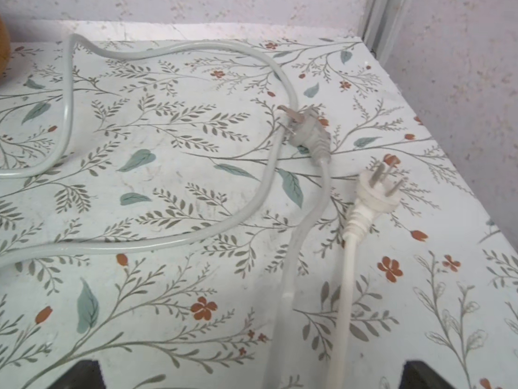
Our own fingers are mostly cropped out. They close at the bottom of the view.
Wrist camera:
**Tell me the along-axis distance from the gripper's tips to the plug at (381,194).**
135 millimeters more.

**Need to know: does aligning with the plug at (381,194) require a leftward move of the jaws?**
No

